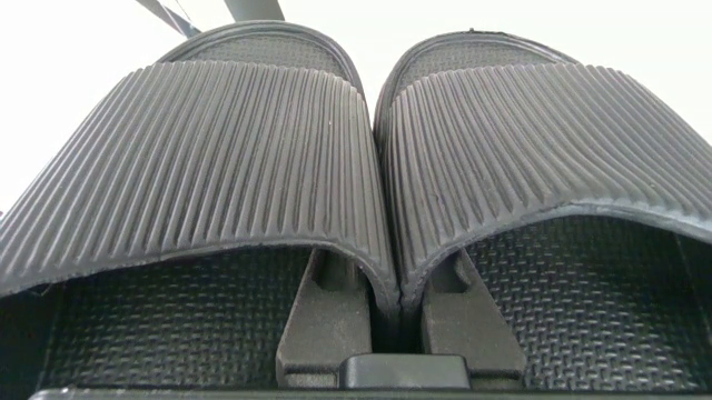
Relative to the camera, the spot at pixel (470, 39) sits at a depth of 12.5 cm.
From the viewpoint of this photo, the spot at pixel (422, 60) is 11.8 cm away.
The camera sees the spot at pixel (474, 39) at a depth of 12.5 cm.
